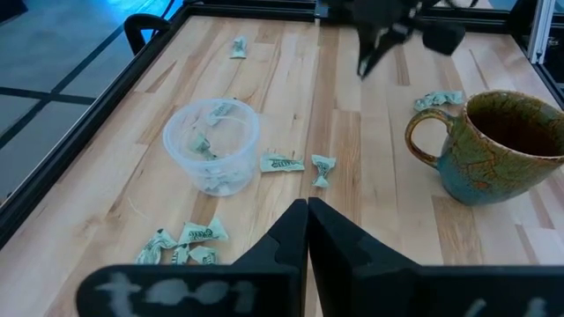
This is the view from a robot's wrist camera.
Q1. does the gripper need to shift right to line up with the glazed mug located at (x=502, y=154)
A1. Yes.

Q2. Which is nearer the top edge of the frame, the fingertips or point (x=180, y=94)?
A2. Point (x=180, y=94).

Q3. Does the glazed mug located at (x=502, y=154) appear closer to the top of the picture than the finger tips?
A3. Yes.

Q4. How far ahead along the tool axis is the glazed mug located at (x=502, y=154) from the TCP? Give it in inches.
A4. Roughly 6.0 inches.

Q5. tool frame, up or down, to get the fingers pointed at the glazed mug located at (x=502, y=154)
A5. Down.

